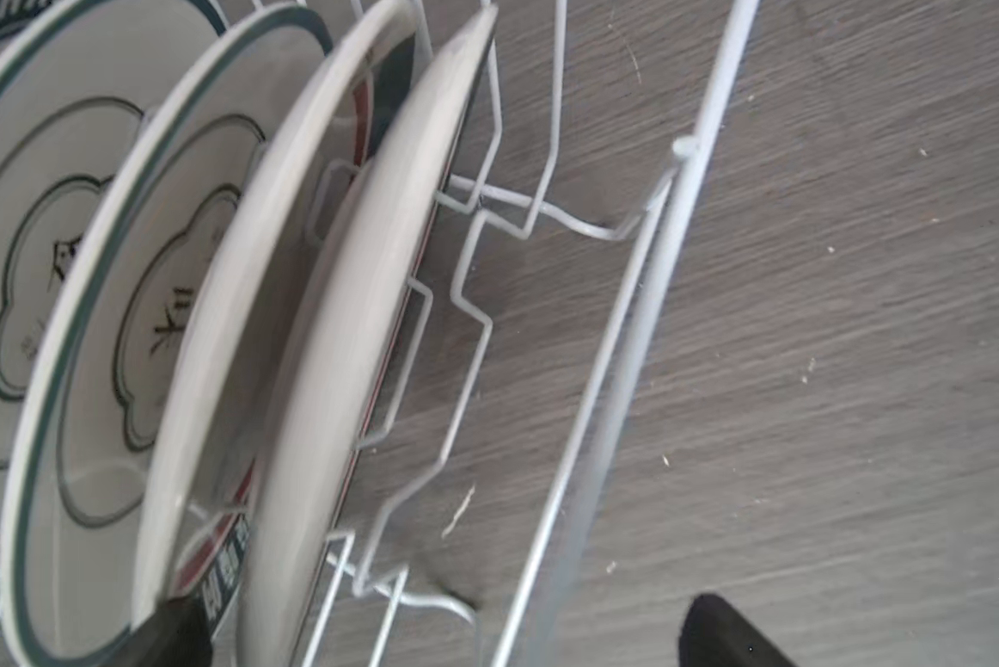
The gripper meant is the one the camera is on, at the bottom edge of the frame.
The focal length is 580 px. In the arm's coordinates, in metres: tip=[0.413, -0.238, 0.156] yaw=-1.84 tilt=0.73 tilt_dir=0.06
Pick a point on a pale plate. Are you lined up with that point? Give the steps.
Pale plate: at (40, 135)
Where the gripper would land if it went straight down: (531, 522)
Offset right in the picture: about -0.083 m
Offset up in the picture: about 0.090 m
Picture right, in the arm's axes = (cos(yaw), sin(yaw)) = (cos(-1.84), sin(-1.84)) = (-0.266, -0.964)
Picture up, in the arm's axes = (-sin(yaw), cos(yaw)) = (0.964, -0.266)
Move = offset right * picture right + offset up * picture up = -0.083 * (-0.266, -0.964) + 0.090 * (0.964, -0.266) = (0.109, 0.056) m
Target = tip + move = (0.413, -0.238) + (0.109, 0.056) = (0.522, -0.182) m
Distance to move = sqrt(0.109^2 + 0.056^2) = 0.123 m
Lined up (within 0.02 m)? 0.123 >= 0.02, so no
